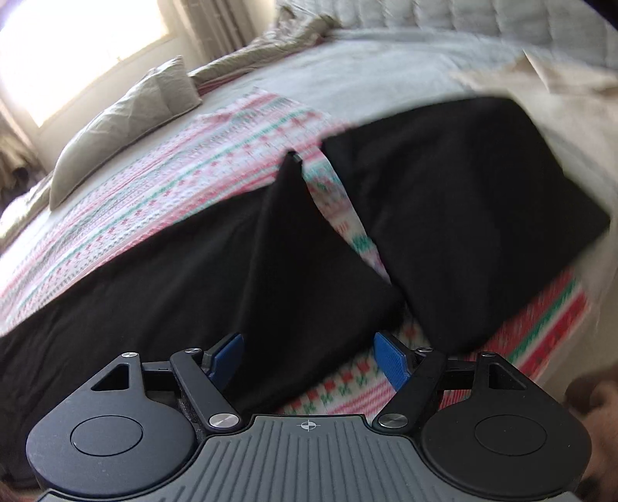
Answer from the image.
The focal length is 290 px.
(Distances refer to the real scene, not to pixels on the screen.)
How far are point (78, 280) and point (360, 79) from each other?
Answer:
0.596 meters.
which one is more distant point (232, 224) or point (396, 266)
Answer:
Point (232, 224).
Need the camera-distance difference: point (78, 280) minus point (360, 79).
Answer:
-0.166 meters.
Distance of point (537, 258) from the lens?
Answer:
0.133 meters.
